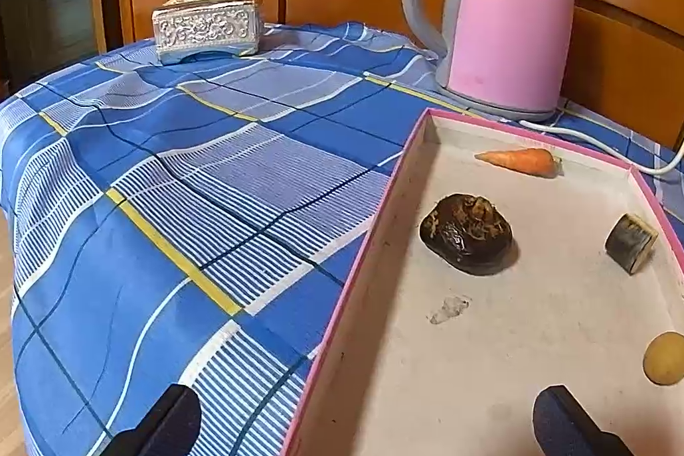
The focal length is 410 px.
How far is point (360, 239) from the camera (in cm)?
22.7
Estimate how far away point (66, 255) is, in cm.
22.6
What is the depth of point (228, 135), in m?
0.329
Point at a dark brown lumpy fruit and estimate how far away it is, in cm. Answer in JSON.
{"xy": [463, 229], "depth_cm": 20.3}
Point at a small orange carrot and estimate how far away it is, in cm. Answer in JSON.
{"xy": [533, 160], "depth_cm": 29.3}
